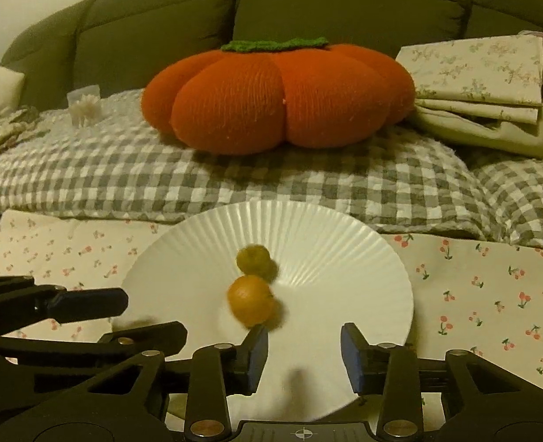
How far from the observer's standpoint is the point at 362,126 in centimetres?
32.6

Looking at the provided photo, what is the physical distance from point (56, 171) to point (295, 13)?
25.79 inches

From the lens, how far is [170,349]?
6.54 inches

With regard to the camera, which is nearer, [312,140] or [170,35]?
[312,140]

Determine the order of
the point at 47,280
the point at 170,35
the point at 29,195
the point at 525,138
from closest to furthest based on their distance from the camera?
the point at 47,280
the point at 525,138
the point at 29,195
the point at 170,35

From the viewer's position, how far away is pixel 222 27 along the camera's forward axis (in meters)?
0.787

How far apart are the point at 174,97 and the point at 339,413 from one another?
352 millimetres

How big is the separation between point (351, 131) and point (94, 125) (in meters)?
0.488

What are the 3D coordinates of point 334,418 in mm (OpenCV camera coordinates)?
(37, 121, 175)

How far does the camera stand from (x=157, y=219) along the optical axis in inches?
14.21

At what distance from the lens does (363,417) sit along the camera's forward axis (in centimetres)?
17.4

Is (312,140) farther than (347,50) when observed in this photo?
No

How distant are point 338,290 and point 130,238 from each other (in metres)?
0.242

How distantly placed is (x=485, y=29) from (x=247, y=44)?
24.68 inches

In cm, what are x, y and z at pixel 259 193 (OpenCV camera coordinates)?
(-1.3, -2.9, 34.7)

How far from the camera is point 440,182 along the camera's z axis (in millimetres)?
334

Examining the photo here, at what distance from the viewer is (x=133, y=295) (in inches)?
9.21

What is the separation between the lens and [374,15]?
0.656 meters

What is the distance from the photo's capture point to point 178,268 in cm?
27.0

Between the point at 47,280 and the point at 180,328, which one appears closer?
the point at 180,328

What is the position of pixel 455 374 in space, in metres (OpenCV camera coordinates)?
(0.047, 0.039, 0.068)

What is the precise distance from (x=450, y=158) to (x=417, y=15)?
485 mm

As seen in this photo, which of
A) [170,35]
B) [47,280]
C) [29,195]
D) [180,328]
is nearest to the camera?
[180,328]
